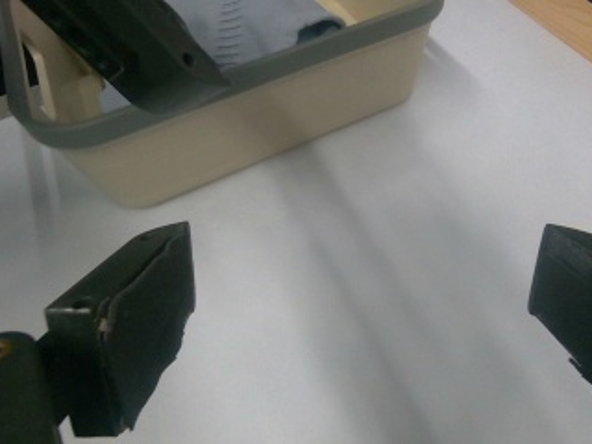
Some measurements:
Taking depth into account, the bin at x=235, y=130 and the folded blue cloth at x=248, y=28 are 0.075 m apart.
The surface at x=509, y=195 and the surface at x=211, y=356 sit about 0.216 m from each other.
Of the surface at x=457, y=306 and the folded blue cloth at x=248, y=28, the one nearer the lens is the surface at x=457, y=306.
The distance from the camera to the surface at x=108, y=296 is 0.063 m.
The surface at x=241, y=372 appears at a camera distance of 0.220 m.
Comparing the surface at x=211, y=356 with the surface at x=509, y=195, the object at greater depth is the surface at x=509, y=195.
